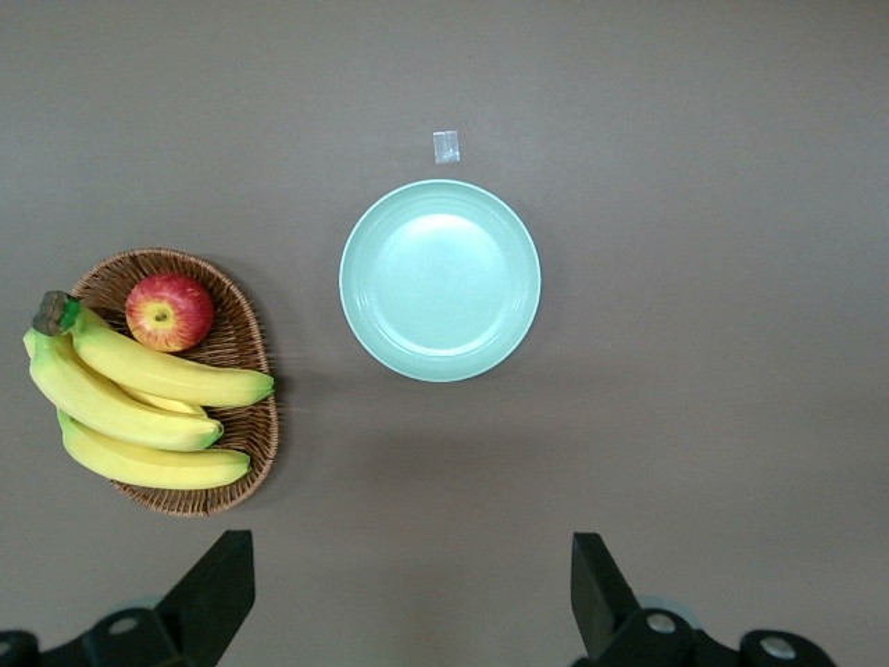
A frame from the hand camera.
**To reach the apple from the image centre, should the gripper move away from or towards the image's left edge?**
towards

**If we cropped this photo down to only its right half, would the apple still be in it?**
no

